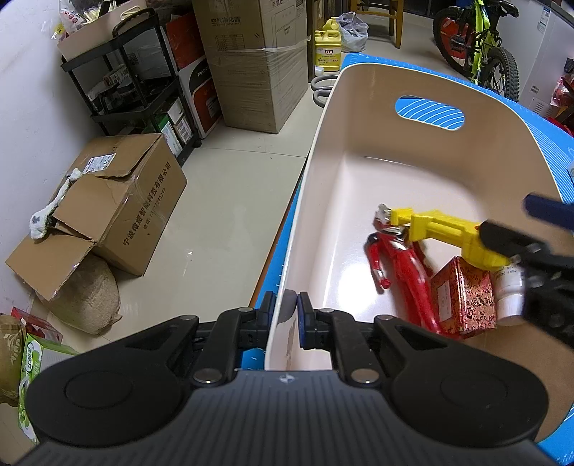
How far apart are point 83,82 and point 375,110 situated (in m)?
0.98

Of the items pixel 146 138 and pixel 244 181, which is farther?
pixel 244 181

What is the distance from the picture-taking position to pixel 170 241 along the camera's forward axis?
0.79 metres

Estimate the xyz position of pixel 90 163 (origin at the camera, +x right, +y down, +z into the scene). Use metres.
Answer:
(-0.648, -0.229, 0.687)

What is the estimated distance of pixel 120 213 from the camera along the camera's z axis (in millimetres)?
602

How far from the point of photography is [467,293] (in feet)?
0.53

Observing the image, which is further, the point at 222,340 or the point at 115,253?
the point at 115,253

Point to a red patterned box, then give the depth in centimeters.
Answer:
[463,298], 16.0 centimeters

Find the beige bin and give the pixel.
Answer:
(323, 151)

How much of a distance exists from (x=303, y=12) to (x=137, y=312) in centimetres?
121.6

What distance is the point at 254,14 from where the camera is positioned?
0.57 meters

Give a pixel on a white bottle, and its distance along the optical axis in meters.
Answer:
(511,290), 0.141 meters

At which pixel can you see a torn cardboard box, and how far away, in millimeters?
(118, 204), 593 millimeters

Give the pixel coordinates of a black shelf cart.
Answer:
[133,82]

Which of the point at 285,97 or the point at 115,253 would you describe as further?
the point at 285,97

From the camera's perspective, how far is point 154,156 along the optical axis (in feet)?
2.28

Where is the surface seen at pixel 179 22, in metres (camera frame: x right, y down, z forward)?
(-0.345, -0.676, 0.604)

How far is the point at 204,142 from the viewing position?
1001 mm

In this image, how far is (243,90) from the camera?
0.85 metres

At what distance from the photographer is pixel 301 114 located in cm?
103.9

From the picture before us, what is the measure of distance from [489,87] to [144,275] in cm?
147.5

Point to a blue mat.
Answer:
(538, 118)

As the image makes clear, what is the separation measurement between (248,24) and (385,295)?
80.2 cm
